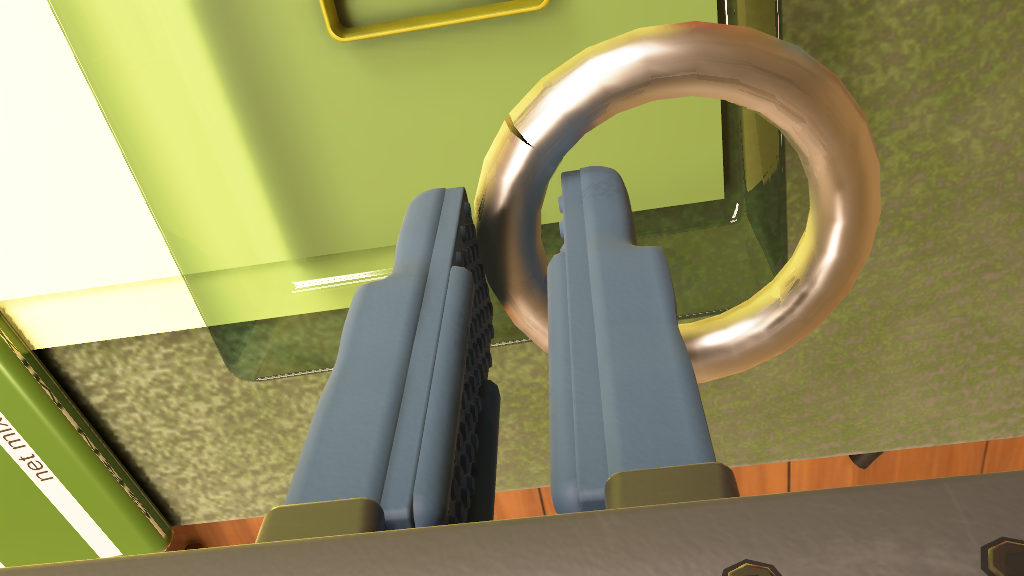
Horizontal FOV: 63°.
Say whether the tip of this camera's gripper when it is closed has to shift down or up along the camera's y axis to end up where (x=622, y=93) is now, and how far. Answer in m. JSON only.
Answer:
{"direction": "up", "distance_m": 0.023}

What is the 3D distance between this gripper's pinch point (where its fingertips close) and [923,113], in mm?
425

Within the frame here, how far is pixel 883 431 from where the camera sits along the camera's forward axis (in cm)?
62.8

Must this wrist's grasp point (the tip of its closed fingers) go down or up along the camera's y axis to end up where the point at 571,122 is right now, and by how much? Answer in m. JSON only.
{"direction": "up", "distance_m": 0.019}

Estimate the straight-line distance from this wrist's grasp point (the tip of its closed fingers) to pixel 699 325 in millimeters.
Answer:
39

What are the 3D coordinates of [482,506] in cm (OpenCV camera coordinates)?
(-0.4, 3.0, 11.4)

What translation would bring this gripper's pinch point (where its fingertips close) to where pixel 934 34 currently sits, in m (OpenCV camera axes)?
(0.234, -0.134, 0.313)

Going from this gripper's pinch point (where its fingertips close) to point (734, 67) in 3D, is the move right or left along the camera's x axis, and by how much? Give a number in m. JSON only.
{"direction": "right", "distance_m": 0.032}

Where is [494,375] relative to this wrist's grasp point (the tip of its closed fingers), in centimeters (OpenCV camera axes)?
(-1.5, 7.1, 45.3)

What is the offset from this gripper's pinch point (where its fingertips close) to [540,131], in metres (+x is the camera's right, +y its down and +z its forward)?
(0.002, -0.017, -0.019)

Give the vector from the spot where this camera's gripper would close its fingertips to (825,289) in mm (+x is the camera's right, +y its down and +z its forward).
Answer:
(54, 8, -3)

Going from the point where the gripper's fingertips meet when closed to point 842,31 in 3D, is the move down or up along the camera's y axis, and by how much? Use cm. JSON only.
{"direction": "up", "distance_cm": 13.5}

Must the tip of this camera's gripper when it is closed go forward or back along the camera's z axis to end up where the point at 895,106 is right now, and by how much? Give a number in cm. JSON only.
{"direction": "forward", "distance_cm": 33.6}

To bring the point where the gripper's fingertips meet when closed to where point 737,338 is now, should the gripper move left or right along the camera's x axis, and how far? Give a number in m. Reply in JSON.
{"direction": "right", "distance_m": 0.040}

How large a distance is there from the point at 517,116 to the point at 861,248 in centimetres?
6.4

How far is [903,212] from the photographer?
0.53 metres

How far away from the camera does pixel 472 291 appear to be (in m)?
0.12

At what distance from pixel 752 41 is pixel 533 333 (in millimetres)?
64

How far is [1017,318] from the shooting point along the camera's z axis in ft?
1.87
